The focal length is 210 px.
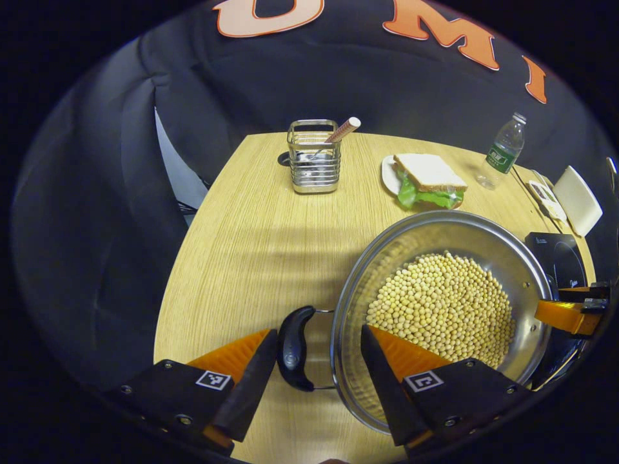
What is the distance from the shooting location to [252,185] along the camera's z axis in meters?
0.342

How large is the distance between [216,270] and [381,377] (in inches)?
8.85

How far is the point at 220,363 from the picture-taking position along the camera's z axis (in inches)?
3.24

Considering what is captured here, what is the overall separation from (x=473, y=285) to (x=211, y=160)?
0.724 meters

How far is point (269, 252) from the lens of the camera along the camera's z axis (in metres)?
0.253

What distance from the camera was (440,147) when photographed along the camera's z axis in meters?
0.436

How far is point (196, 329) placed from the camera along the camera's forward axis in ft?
0.602

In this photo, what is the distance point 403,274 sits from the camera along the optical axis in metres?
0.216

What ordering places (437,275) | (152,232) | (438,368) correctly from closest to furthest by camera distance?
(438,368) < (437,275) < (152,232)

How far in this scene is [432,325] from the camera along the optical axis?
16.9cm

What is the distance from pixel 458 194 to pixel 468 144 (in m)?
0.391

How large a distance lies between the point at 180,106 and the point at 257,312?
56.6 cm

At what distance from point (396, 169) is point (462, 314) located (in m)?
0.302

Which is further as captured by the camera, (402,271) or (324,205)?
(324,205)

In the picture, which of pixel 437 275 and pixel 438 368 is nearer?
pixel 438 368

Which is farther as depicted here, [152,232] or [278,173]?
[152,232]

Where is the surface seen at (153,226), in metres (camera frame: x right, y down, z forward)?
(-0.442, -0.019, 0.452)

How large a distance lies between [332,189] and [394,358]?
0.278 metres

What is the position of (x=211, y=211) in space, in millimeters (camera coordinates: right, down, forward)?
(-160, -37, 302)

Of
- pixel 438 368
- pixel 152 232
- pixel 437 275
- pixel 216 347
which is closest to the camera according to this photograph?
pixel 438 368

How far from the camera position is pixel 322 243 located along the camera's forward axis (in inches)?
10.31

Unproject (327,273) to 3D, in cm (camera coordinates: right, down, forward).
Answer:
(2.1, 5.5, 23.3)

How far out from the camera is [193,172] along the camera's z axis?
0.562 m
